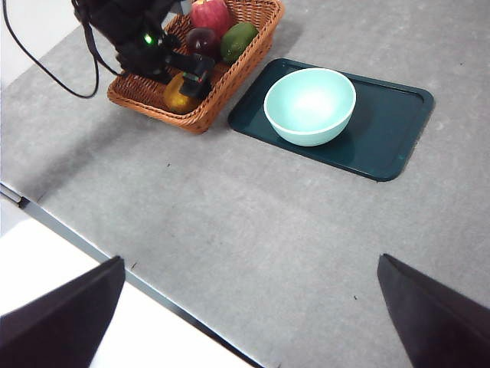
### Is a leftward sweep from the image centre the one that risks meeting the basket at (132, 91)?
yes

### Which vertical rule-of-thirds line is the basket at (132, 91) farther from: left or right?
right

